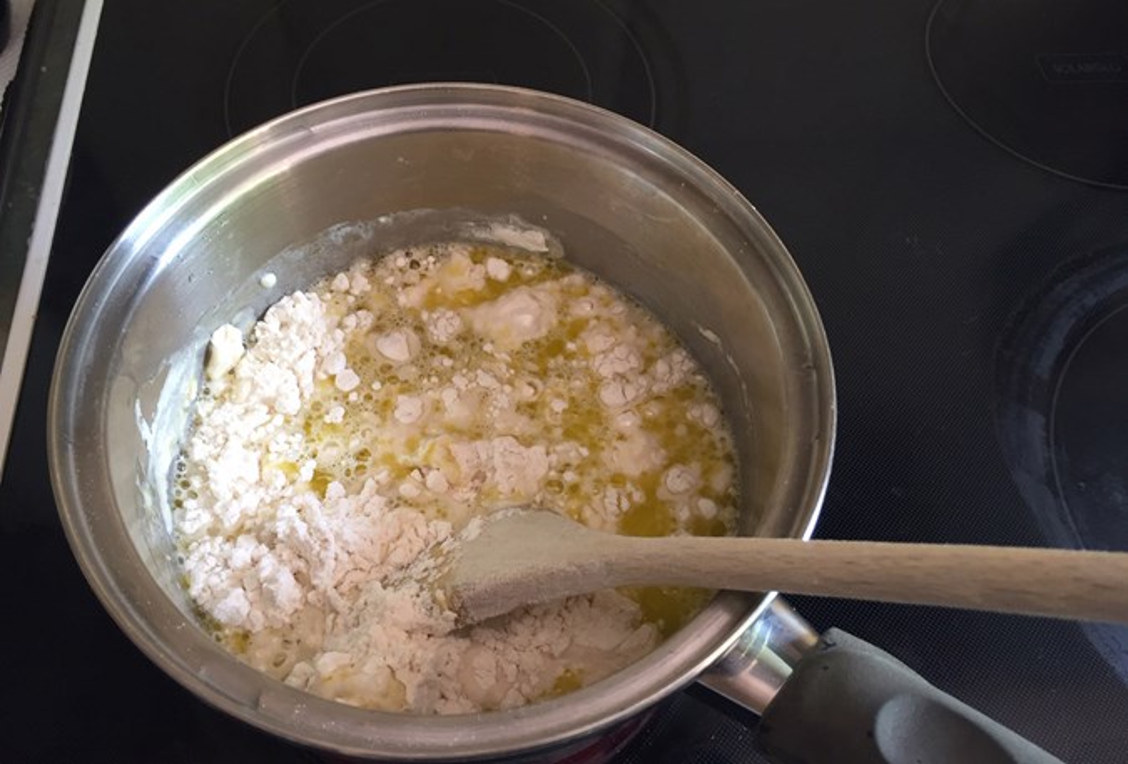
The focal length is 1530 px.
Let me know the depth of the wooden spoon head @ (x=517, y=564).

40.4 cm

